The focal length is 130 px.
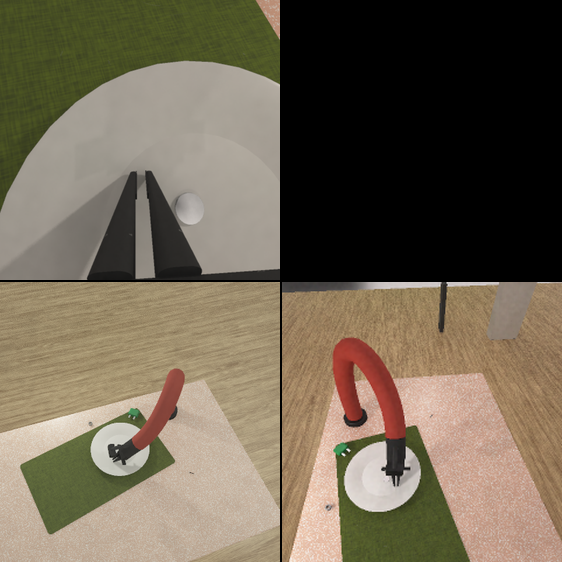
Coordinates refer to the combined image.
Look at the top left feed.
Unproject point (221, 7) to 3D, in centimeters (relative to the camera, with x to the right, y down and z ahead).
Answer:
(8.5, -13.7, 13.8)

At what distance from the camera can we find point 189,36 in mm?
128

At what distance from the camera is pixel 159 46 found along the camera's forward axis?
0.123m

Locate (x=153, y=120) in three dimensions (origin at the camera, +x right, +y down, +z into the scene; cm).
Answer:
(1.0, -1.5, 9.8)

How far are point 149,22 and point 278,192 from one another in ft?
0.593

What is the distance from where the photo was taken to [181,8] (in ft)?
0.441

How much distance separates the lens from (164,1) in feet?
0.444

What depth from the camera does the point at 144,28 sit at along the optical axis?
0.127 m

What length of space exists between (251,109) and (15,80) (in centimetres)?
18.6

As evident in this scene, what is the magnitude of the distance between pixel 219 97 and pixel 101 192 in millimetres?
109

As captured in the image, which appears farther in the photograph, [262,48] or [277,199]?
[262,48]

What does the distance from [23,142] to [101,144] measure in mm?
60

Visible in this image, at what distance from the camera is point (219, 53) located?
0.412 ft

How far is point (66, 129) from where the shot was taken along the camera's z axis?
85 millimetres

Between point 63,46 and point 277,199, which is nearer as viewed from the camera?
point 277,199

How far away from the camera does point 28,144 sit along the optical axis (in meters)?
0.099
